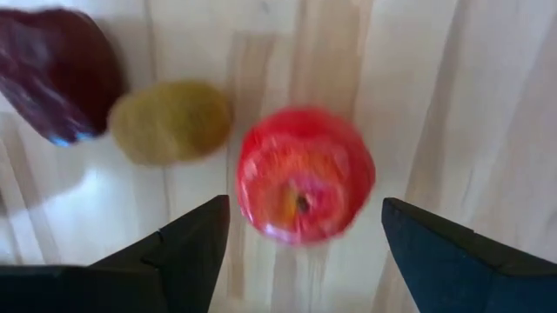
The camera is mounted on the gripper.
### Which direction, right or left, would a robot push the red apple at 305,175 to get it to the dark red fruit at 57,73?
left

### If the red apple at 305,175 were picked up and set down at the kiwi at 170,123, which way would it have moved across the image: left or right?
left

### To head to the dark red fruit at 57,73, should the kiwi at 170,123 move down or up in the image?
up

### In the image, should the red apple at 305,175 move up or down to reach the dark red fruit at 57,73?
up

